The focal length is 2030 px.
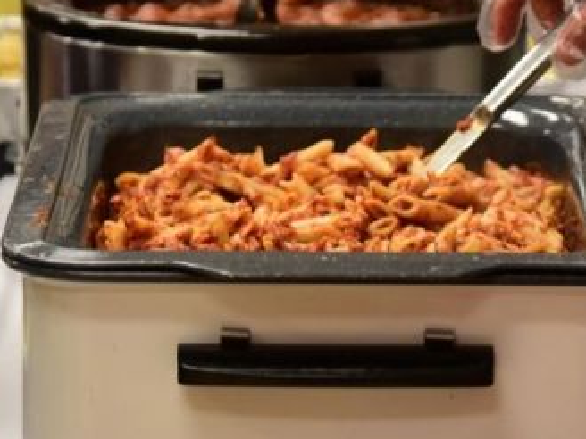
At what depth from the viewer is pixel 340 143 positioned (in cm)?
179

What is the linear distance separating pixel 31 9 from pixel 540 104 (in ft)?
1.99

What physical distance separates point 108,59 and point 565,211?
22.4 inches

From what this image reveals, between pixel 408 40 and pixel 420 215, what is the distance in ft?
1.48

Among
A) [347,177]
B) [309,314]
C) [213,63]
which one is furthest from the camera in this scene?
[213,63]

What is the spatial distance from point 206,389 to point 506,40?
56 cm

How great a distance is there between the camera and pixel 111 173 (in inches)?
68.3

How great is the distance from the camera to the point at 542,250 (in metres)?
1.53

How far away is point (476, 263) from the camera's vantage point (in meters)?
1.38

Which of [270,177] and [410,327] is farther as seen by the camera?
[270,177]

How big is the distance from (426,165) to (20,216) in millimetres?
393

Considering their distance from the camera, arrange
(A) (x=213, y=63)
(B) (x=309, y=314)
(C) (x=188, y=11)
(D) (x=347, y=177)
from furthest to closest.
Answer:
(C) (x=188, y=11) → (A) (x=213, y=63) → (D) (x=347, y=177) → (B) (x=309, y=314)

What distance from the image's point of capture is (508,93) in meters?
1.70

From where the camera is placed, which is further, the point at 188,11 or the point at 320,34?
the point at 188,11

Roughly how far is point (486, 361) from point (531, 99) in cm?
46

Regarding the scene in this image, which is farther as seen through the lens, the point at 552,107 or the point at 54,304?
the point at 552,107

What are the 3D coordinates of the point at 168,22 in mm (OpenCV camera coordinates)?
(-125, -198, 2035)

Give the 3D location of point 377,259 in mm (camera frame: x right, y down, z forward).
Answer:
(58, 27, 1384)

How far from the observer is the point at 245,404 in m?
1.41

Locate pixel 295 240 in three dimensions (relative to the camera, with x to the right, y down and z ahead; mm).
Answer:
(2, 16, 1555)

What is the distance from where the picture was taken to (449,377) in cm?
139

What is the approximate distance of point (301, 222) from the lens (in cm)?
158

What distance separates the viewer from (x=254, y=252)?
4.62 ft
